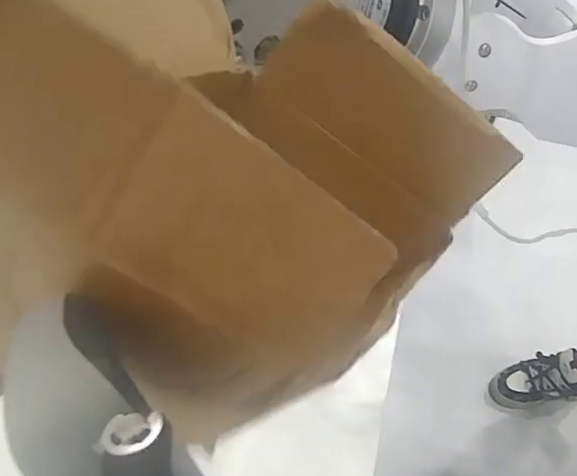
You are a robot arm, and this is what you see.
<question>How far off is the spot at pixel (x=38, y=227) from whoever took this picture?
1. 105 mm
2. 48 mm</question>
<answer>1</answer>
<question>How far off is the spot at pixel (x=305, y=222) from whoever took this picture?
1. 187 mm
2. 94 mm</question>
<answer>2</answer>
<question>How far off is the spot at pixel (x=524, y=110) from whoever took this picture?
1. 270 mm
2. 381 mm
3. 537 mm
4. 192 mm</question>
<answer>1</answer>
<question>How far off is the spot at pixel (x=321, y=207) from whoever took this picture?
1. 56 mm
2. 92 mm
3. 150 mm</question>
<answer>2</answer>
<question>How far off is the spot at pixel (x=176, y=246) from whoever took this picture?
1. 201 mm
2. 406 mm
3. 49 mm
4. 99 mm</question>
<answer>4</answer>
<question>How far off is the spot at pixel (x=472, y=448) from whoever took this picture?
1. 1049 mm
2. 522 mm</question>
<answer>1</answer>
